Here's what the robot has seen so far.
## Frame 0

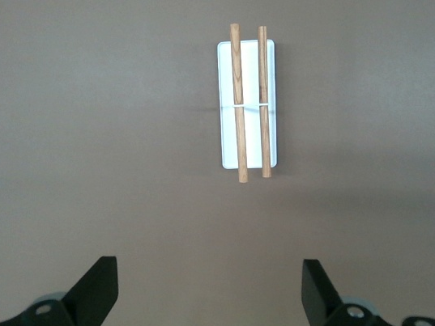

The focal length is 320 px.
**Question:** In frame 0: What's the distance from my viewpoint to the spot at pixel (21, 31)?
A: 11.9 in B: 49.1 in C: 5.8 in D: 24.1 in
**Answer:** D: 24.1 in

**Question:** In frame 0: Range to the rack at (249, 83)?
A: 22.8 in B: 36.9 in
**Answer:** A: 22.8 in

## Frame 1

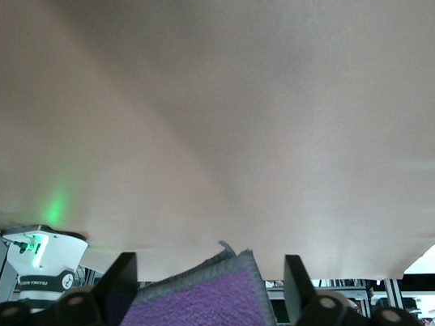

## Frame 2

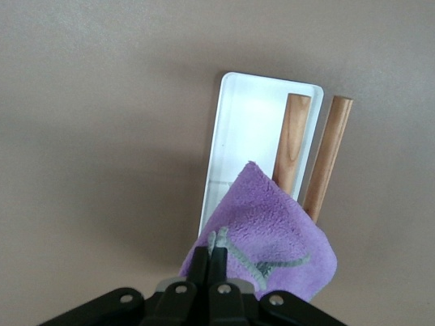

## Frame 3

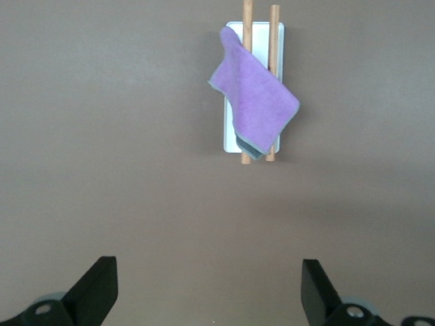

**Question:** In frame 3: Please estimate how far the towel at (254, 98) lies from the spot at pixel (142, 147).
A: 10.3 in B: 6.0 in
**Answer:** A: 10.3 in

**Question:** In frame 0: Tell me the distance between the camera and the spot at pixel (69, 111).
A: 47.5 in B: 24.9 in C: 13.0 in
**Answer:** B: 24.9 in

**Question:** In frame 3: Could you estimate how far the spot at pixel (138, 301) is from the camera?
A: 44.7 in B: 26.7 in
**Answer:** B: 26.7 in

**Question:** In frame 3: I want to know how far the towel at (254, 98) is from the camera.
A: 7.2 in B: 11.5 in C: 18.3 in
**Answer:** C: 18.3 in

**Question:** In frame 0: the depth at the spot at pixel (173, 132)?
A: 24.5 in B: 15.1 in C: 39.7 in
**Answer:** A: 24.5 in

